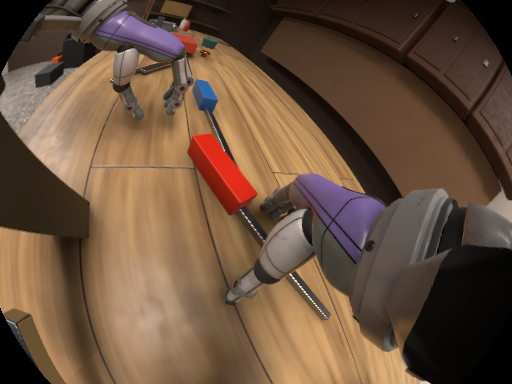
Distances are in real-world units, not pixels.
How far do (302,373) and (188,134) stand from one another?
14.61 inches

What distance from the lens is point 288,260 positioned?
0.09 m

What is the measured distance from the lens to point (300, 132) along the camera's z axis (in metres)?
0.52

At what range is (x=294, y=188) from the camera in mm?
123

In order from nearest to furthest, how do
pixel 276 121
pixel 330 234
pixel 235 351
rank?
pixel 330 234 < pixel 235 351 < pixel 276 121

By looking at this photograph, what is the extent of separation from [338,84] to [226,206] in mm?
1948

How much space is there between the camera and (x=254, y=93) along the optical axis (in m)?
0.54

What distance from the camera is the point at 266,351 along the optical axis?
0.12 metres

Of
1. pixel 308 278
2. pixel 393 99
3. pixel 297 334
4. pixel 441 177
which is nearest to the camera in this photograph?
pixel 297 334

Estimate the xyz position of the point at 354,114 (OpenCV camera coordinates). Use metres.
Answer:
(0.969, -0.762, 1.350)

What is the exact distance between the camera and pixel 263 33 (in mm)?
2667

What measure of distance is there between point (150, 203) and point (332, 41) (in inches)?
96.55

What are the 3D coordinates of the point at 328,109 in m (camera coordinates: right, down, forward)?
(0.913, -1.039, 1.825)

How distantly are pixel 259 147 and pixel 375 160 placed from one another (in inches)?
65.67

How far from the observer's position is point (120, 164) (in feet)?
0.51

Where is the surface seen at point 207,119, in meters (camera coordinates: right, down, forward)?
(-0.091, -0.136, 0.289)

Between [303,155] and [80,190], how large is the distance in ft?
1.46

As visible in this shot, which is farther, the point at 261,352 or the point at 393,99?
the point at 393,99

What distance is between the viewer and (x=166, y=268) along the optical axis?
0.13 metres

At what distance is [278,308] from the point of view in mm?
158

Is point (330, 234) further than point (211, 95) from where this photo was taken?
No

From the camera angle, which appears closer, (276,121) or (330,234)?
(330,234)

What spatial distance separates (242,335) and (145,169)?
0.21 metres
